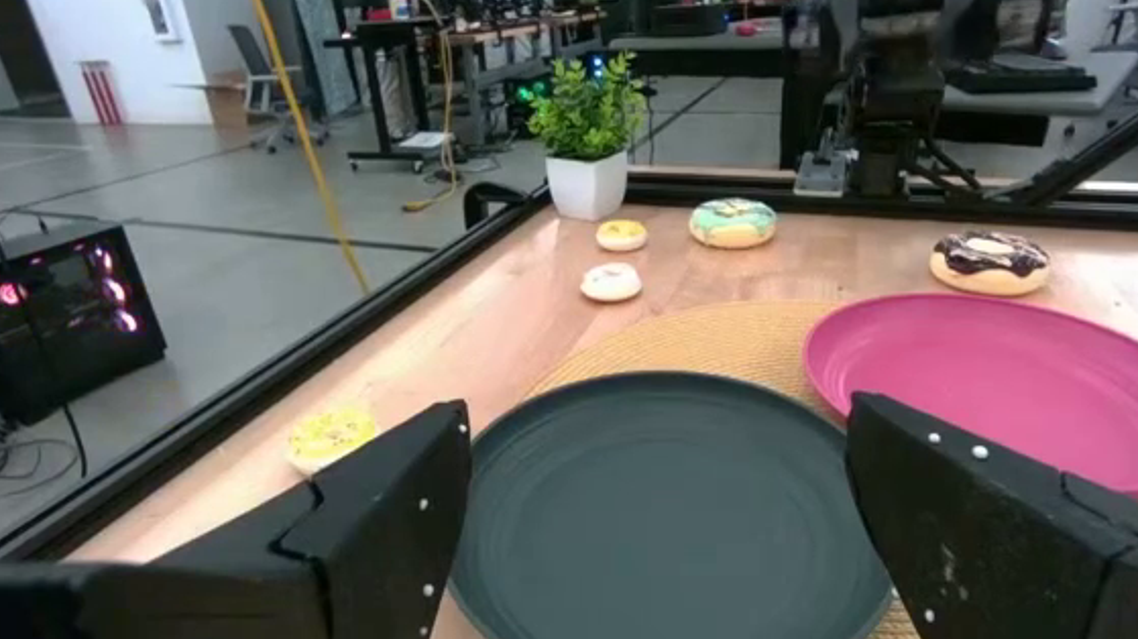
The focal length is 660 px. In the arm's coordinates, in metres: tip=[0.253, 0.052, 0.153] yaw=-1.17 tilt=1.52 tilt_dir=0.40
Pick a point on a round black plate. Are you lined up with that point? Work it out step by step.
Round black plate: at (664, 538)
Going straight down, the gripper lands: below the image
Error right in the image ≈ 0.015 m
Error up in the image ≈ 0.133 m
Image right, in the arm's axes = (cos(yaw), sin(yaw)) = (cos(-1.17), sin(-1.17)) = (0.390, -0.921)
Image up, in the arm's axes = (-sin(yaw), cos(yaw)) = (0.921, 0.390)
Move = error right · image right + error up · image up = 0.015 · (0.390, -0.921) + 0.133 · (0.921, 0.390) = (0.128, 0.038) m
Goal = tip + move = (0.253, 0.052) + (0.128, 0.038) = (0.381, 0.090) m
Length of the move = √(0.128² + 0.038²) = 0.134 m
Lined up (within 0.02 m)? 0.134 ≥ 0.02, so no
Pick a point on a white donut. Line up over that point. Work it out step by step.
White donut: at (611, 281)
Going straight down, the gripper lands: below the image
Error right in the image ≈ -0.001 m
Error up in the image ≈ 0.410 m
Image right, in the arm's axes = (cos(yaw), sin(yaw)) = (cos(-1.17), sin(-1.17)) = (0.390, -0.921)
Image up, in the arm's axes = (-sin(yaw), cos(yaw)) = (0.921, 0.390)
Move = error right · image right + error up · image up = -0.001 · (0.390, -0.921) + 0.410 · (0.921, 0.390) = (0.377, 0.161) m
Goal = tip + move = (0.253, 0.052) + (0.377, 0.161) = (0.630, 0.213) m
Length of the move = √(0.377² + 0.161²) = 0.410 m
Lined up before the move (within 0.02 m)? 0.410 ≥ 0.02, so no
